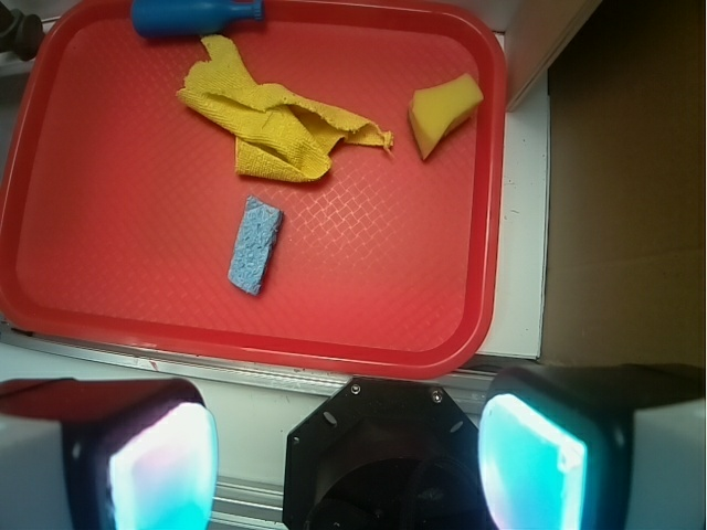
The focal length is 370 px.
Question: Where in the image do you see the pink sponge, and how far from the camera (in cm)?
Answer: I can't answer that: there isn't a pink sponge in the photo.

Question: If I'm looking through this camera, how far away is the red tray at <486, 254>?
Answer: About 27.3 centimetres

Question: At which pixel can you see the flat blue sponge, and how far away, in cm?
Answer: <255, 245>, 27.3 centimetres

